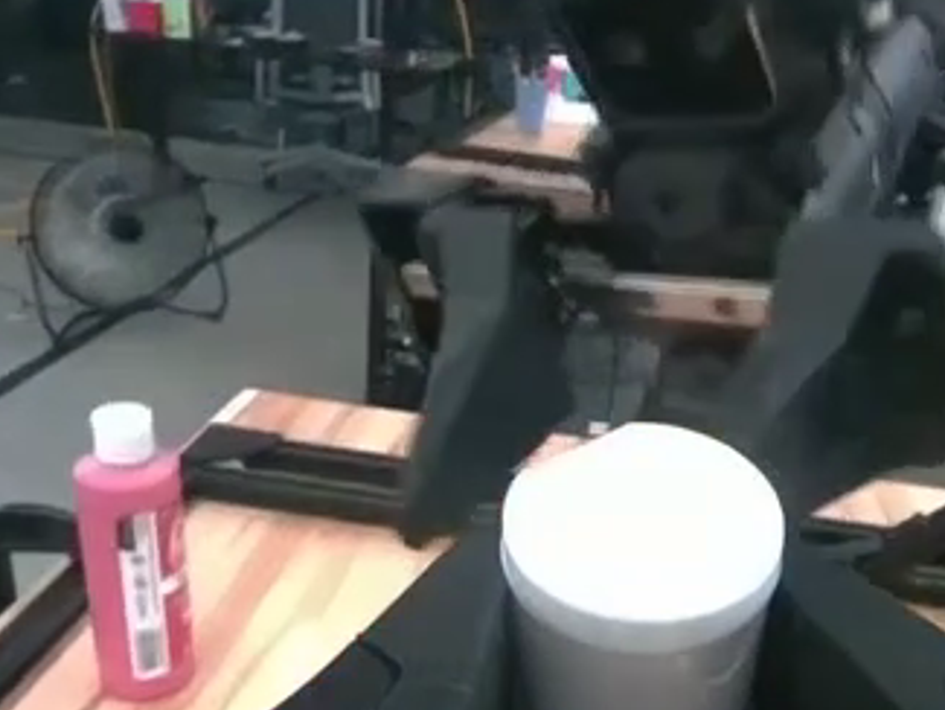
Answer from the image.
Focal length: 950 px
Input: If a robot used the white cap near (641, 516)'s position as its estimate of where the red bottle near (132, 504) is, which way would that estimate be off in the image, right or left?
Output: Right
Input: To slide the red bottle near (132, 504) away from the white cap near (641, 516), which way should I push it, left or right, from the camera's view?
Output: Left
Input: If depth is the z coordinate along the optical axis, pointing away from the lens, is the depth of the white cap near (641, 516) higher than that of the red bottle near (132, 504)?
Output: No
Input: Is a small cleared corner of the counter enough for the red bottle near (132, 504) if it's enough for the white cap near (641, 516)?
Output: No
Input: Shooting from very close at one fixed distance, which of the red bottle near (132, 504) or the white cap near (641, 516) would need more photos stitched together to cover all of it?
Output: The red bottle
